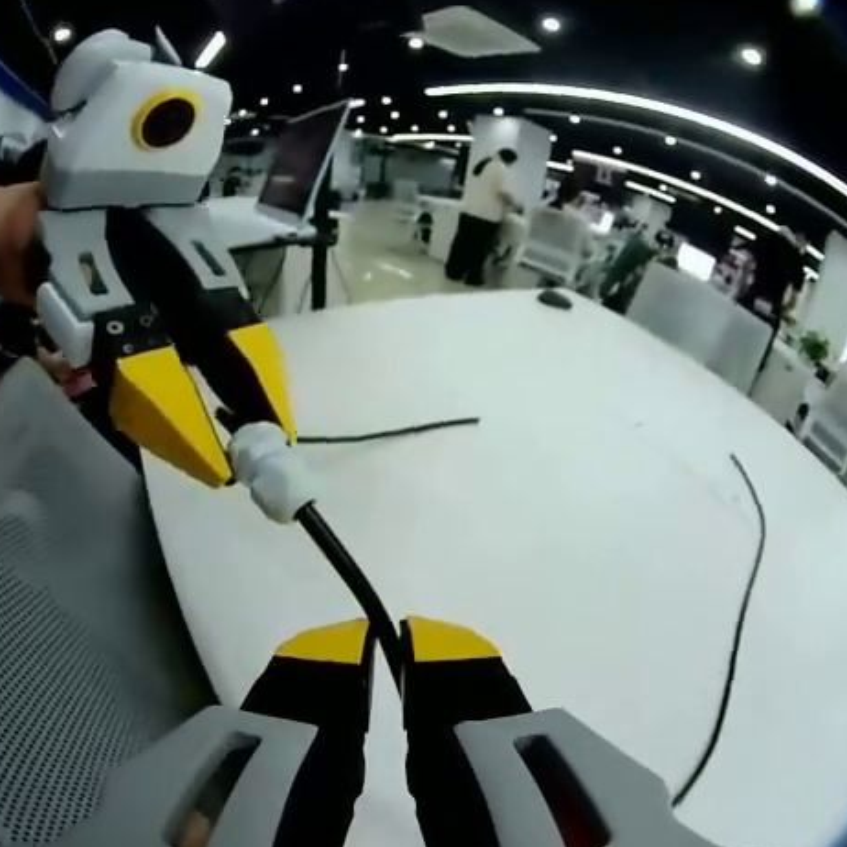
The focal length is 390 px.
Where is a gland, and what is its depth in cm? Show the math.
Location: (264, 464)
Edge pixels: (248, 490), (297, 449)
Span in the image = √((297 − 248)² + (490 − 449)²) = 64 px
Physical span ≈ 1.9 cm
Distance = focal length × physical span ÷ span in the image = 390 × 1.9 ÷ 64 = 11.6 cm
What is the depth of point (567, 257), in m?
2.521
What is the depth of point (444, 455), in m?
0.397
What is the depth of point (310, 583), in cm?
26.8
